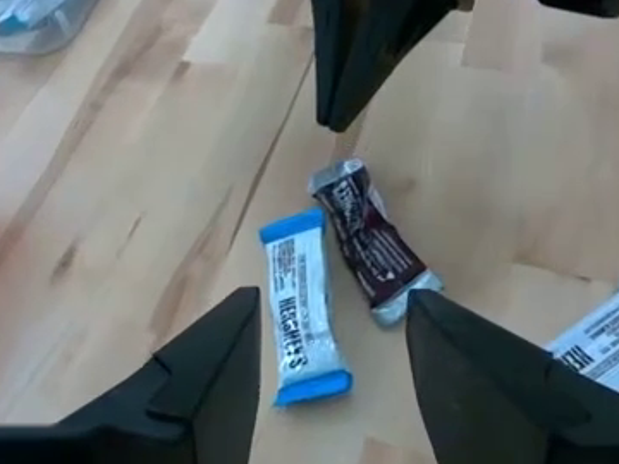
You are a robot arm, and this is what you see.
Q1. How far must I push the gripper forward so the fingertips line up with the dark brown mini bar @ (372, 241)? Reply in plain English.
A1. Close to 14.0 cm.

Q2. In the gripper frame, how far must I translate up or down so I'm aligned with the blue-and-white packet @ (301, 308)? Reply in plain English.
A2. Move the gripper 6.4 cm down.

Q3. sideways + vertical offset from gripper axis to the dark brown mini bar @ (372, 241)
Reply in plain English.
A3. It's 2.9 cm right and 4.4 cm down.

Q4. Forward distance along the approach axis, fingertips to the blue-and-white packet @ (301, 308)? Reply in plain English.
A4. Something like 11.4 cm.

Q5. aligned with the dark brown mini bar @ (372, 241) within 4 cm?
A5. no

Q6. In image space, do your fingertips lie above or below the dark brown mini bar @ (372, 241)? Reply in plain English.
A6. In the frame, the fingertips are below the dark brown mini bar @ (372, 241).

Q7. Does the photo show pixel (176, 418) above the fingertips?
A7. No.

